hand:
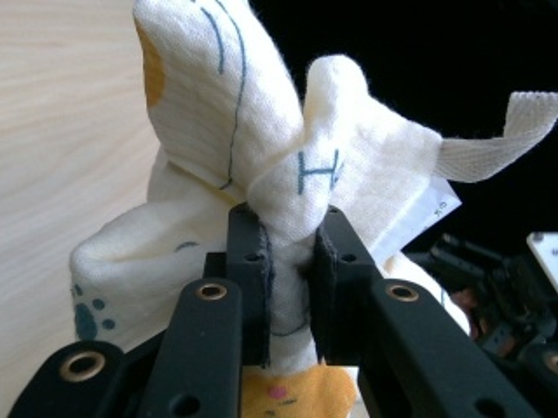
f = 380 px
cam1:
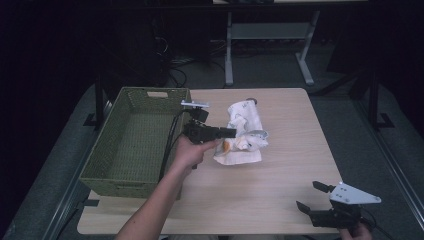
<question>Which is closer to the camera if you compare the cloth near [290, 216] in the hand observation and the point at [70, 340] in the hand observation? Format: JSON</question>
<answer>{"estimate": "cloth near [290, 216] in the hand observation"}</answer>
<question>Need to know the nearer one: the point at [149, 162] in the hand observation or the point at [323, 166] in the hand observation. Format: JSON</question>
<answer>{"estimate": "point at [323, 166] in the hand observation"}</answer>
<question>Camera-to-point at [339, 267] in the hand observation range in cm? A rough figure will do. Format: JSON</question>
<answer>{"estimate_cm": 8}</answer>
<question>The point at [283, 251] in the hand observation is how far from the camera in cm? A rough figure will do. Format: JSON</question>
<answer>{"estimate_cm": 9}</answer>
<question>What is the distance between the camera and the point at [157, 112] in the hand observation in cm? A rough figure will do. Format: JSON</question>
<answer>{"estimate_cm": 10}</answer>
